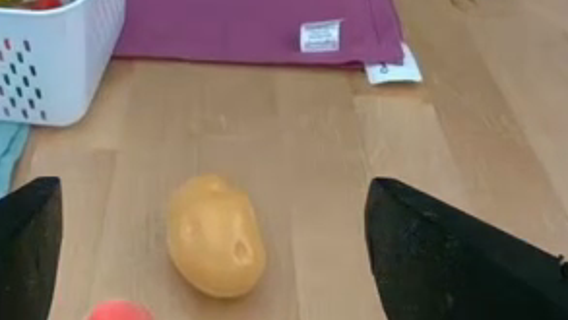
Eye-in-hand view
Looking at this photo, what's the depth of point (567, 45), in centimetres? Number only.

47

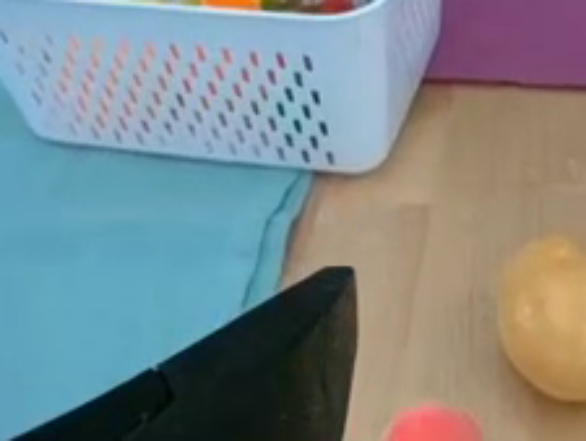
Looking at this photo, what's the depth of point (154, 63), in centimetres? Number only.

35

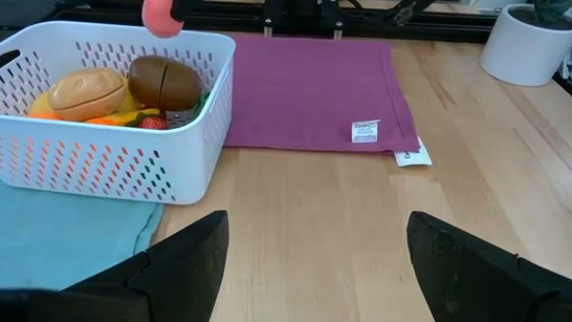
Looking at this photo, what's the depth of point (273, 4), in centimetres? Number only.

54

